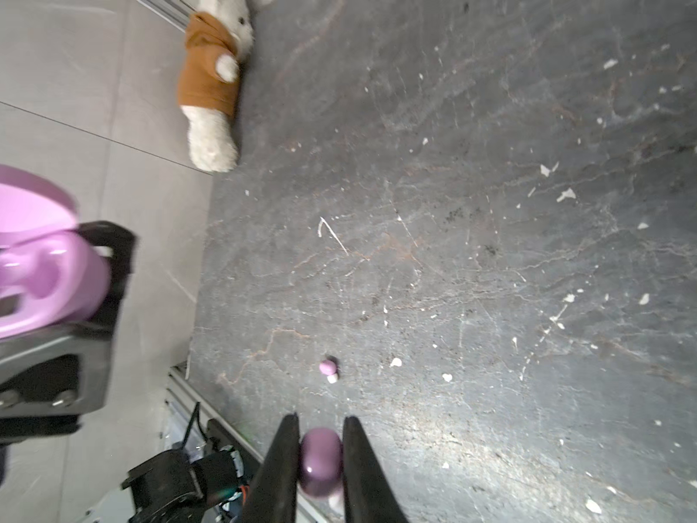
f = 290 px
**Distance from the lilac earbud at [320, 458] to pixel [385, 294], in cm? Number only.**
24.5

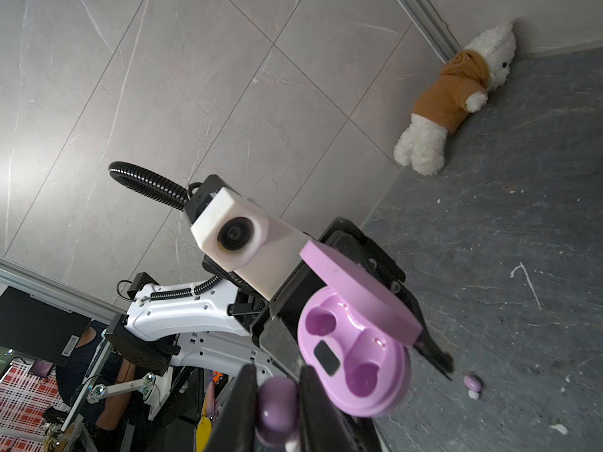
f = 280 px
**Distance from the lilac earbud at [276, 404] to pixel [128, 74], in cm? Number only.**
68.9

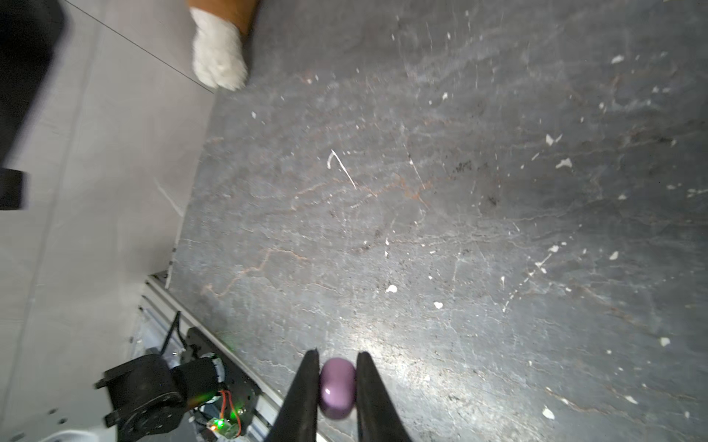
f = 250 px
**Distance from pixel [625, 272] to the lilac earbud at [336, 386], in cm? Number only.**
25.6

